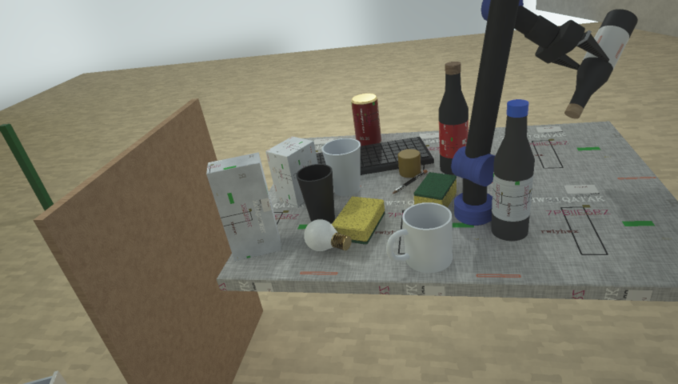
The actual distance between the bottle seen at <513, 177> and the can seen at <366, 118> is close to 19.0 in.
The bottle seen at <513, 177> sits 27.1 in from the camera.
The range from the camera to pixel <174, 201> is 44.7 in.
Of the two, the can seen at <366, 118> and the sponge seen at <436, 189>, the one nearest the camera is the sponge.
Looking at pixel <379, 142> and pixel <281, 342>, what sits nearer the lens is pixel <379, 142>.
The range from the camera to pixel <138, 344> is 38.9 in.
